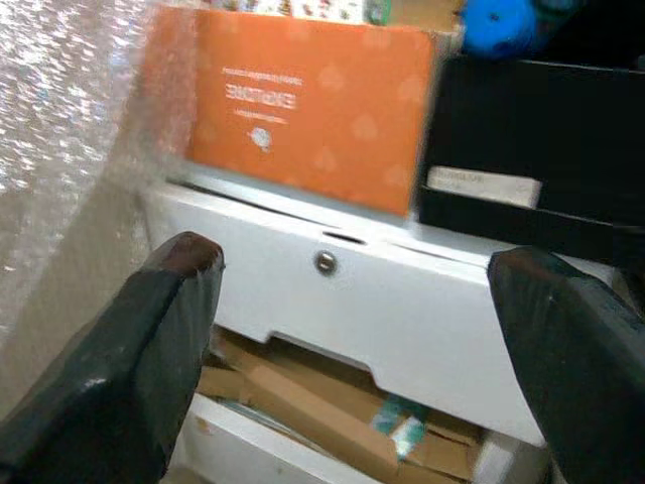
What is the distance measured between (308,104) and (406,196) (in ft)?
0.34

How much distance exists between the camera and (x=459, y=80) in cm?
26.0

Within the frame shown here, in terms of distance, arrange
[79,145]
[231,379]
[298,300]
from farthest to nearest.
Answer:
1. [231,379]
2. [298,300]
3. [79,145]

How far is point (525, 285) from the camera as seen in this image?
0.275ft

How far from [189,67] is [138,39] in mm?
59

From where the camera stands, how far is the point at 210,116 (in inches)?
13.78

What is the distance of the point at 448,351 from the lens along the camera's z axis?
13.14 inches

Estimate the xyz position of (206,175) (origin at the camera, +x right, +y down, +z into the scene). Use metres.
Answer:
(-0.107, -0.060, 0.384)

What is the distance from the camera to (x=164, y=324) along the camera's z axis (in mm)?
66

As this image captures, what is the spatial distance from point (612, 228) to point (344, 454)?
34.7 centimetres

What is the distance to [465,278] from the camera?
0.978 ft

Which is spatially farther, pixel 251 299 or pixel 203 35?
pixel 251 299

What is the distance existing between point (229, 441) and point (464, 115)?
0.45 metres

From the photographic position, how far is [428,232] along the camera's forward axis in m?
0.32

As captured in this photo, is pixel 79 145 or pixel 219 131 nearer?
pixel 79 145

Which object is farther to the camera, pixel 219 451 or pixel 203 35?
pixel 219 451

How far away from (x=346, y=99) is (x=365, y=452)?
35.4 centimetres

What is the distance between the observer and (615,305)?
6.8 centimetres

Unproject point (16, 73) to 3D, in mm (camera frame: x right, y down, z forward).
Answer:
(-176, -97, 239)

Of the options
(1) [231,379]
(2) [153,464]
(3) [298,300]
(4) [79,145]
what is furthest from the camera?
(1) [231,379]

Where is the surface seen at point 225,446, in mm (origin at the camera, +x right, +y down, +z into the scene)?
(-117, 255, 509)

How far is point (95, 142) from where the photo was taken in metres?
0.26

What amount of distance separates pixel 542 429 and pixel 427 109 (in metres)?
0.23
